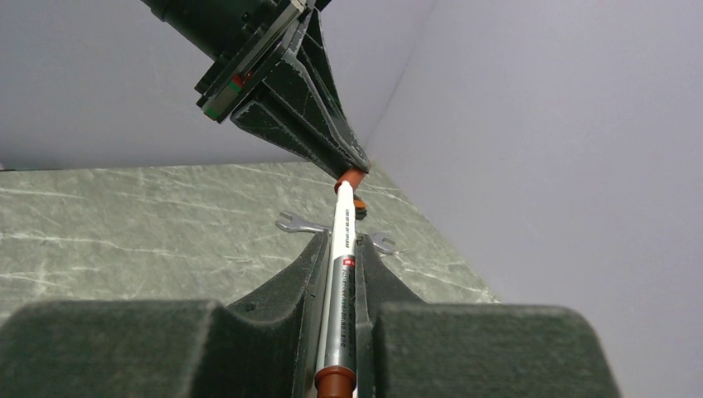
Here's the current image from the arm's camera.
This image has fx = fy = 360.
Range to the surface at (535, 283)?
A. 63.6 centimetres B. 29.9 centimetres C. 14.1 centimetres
A. 63.6 centimetres
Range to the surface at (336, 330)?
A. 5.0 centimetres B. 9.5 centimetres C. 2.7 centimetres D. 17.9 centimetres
B. 9.5 centimetres
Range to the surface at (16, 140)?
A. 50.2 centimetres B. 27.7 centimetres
A. 50.2 centimetres
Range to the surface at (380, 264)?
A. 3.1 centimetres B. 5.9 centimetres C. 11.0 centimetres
C. 11.0 centimetres
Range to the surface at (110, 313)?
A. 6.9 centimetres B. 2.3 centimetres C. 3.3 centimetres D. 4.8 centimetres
C. 3.3 centimetres
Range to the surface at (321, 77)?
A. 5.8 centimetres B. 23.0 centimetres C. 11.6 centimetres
B. 23.0 centimetres
